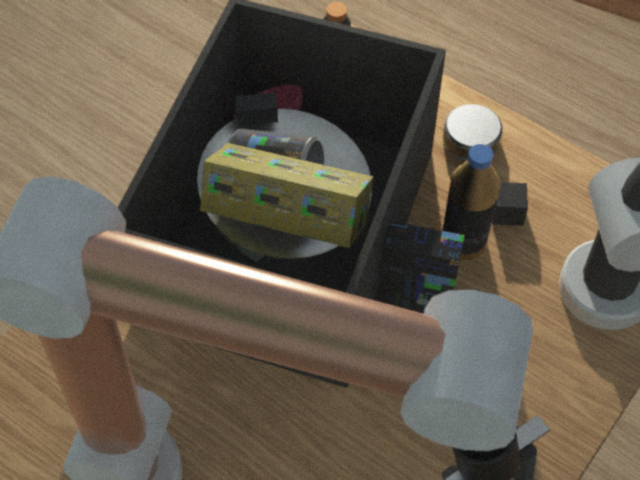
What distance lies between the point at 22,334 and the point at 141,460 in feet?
1.078

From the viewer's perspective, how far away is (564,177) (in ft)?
5.206

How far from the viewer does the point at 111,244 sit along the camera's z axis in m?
0.896

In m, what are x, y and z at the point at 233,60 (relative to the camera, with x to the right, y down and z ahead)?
(-0.121, -0.251, 1.536)

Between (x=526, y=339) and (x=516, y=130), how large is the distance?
0.773 meters

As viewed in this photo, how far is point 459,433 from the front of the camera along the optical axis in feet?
2.972

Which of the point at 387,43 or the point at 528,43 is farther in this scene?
the point at 528,43

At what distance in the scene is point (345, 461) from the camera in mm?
1351

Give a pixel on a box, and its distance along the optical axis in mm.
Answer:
[286,194], 1285 mm

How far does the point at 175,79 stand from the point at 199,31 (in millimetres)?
182

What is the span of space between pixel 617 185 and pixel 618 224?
0.166 feet

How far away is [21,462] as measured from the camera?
1.351 m

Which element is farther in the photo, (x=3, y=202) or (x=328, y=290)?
(x=3, y=202)

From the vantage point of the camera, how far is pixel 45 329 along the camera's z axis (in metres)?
0.921

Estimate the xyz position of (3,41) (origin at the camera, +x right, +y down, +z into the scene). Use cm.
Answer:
(-86.5, -54.3, 300.2)

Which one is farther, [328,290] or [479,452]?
[479,452]

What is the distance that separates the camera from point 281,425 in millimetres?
1377

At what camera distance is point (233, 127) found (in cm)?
146.7
